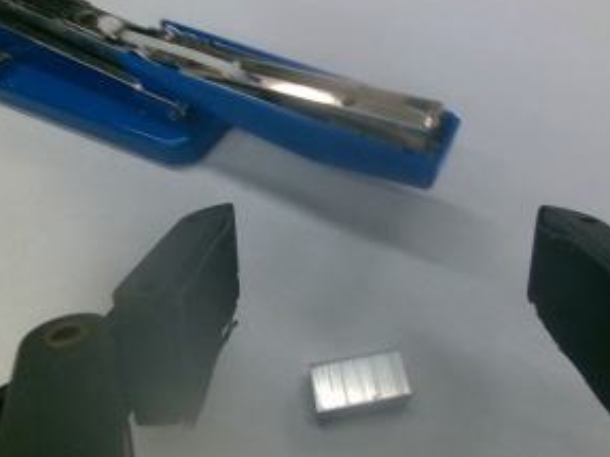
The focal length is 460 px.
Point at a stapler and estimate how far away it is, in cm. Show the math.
Location: (151, 87)
Edges: (151, 157), (193, 28)
Apparent size = √((193 - 151)² + (157 - 28)²) = 136 px
True size ≈ 4.8 cm
Distance = focal length · true size / apparent size = 460 · 4.8 / 136 = 16.2 cm
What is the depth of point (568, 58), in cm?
22.3
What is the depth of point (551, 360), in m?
0.130
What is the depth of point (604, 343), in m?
0.074
